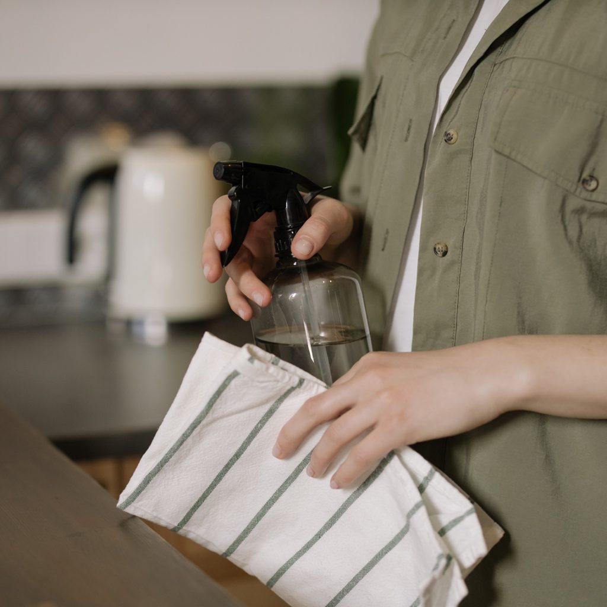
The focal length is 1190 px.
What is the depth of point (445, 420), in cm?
70.9
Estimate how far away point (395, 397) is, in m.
0.704
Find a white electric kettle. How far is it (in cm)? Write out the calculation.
Pixel: (157, 232)
Endpoints: (152, 144), (162, 318)
Apparent span = sqrt((162 - 152)^2 + (318 - 144)^2) = 174 px
True span ≈ 21.0 cm
Depth = focal length * true span / apparent span = 1190 * 21.0 / 174 = 143.6 cm
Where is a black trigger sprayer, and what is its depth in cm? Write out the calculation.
Pixel: (295, 283)
Endpoints: (248, 163), (338, 376)
Apparent span = sqrt((338 - 248)^2 + (376 - 163)^2) = 231 px
True span ≈ 16.0 cm
Depth = focal length * true span / apparent span = 1190 * 16.0 / 231 = 82.4 cm
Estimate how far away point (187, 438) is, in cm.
73.1
